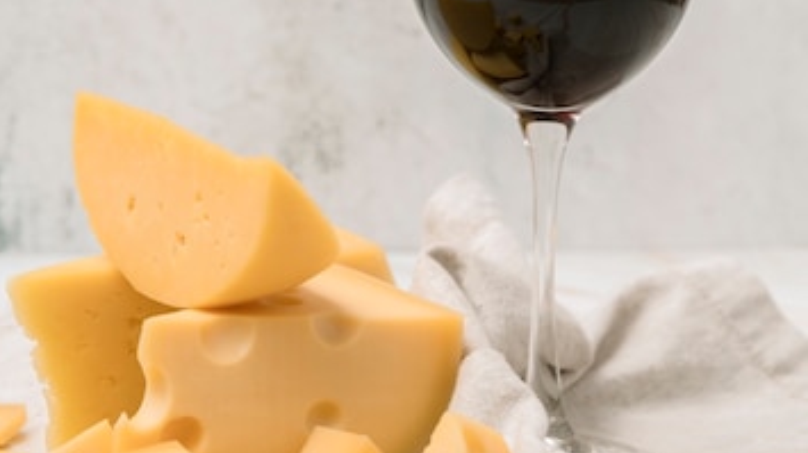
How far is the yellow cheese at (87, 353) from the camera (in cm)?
89.8
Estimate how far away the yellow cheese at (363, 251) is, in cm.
94.6
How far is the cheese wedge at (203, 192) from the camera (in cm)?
85.4
